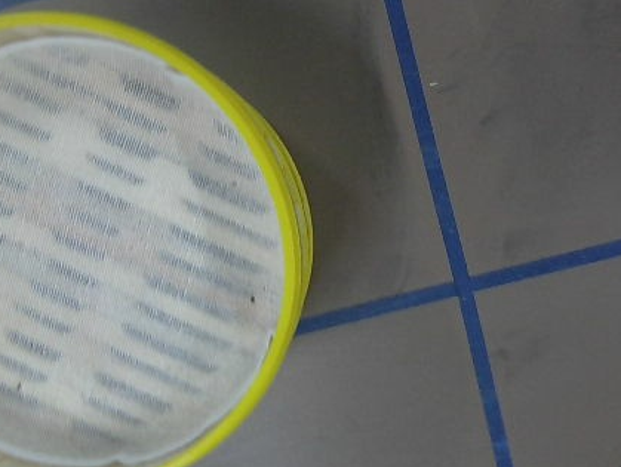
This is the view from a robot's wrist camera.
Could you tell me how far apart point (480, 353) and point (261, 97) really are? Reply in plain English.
I get 0.206 meters.
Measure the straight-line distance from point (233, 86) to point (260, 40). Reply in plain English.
I'd say 0.032 meters.
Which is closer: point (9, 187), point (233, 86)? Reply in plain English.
That would be point (9, 187).
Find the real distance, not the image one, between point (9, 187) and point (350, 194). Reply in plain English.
Roughly 0.185 meters.
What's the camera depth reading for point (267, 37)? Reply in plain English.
Its depth is about 0.412 meters.
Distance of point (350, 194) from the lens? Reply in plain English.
I'd estimate 0.416 meters.
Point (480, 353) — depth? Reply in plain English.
0.417 meters or so.
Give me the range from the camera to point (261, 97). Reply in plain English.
0.415 meters, roughly.
